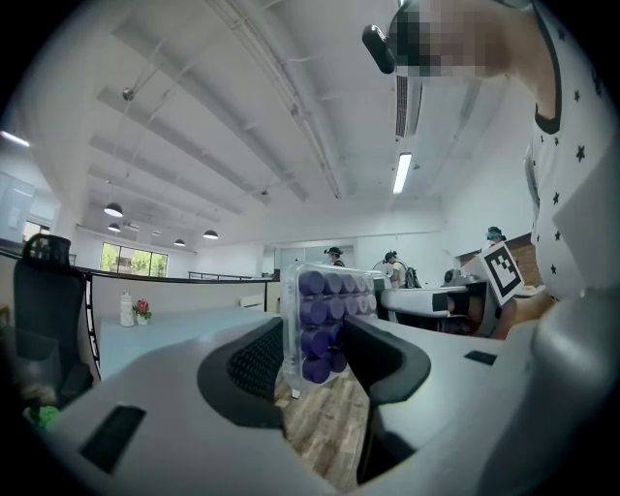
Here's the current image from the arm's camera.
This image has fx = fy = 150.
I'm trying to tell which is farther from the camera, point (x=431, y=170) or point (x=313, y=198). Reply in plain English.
Point (x=313, y=198), I'd say.
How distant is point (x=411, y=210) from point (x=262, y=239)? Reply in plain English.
4.67 m or so.
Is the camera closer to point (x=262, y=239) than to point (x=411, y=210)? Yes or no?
no
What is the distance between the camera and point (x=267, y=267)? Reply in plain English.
Roughly 5.62 m.
